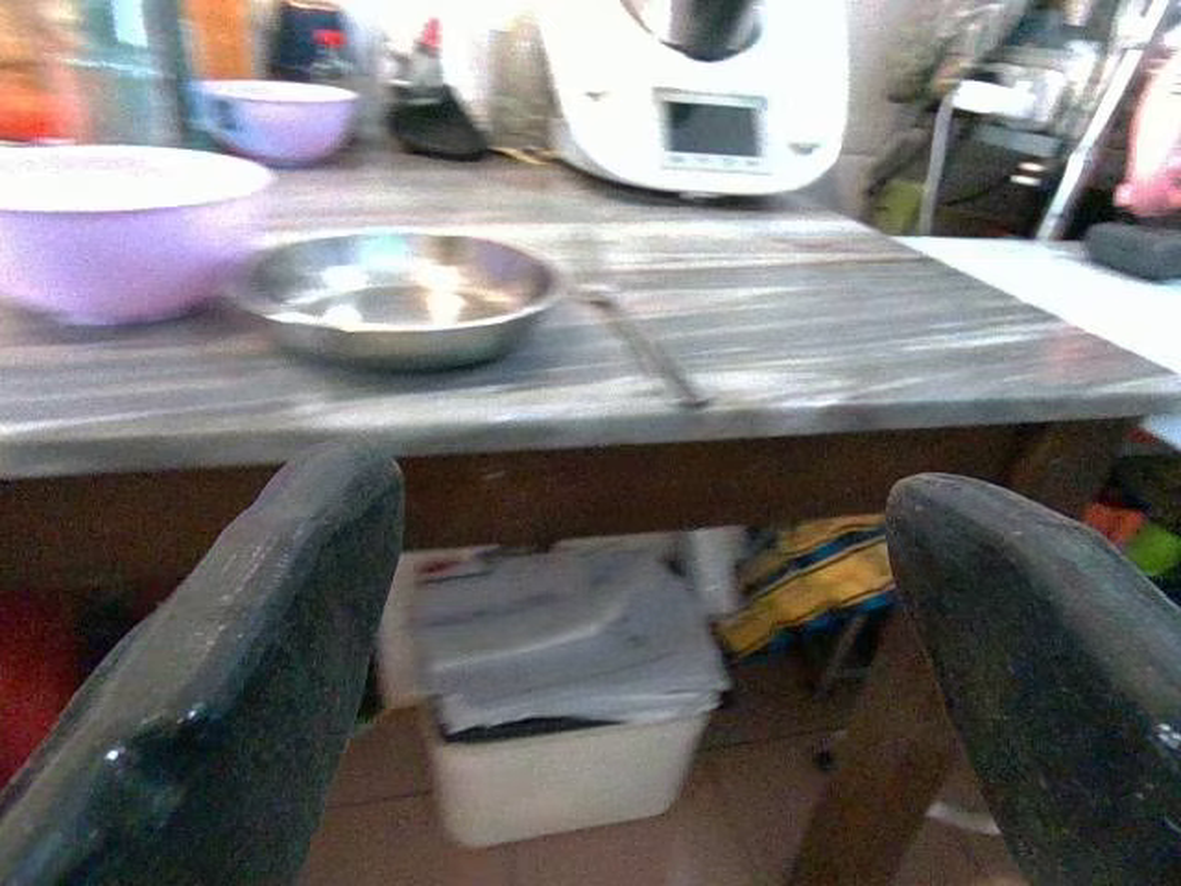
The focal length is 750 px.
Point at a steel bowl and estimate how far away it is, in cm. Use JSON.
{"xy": [399, 292], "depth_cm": 38.8}
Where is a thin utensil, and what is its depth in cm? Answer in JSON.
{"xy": [643, 346], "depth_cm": 38.5}
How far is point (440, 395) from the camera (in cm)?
31.7
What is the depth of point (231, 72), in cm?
72.0
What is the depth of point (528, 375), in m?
0.34
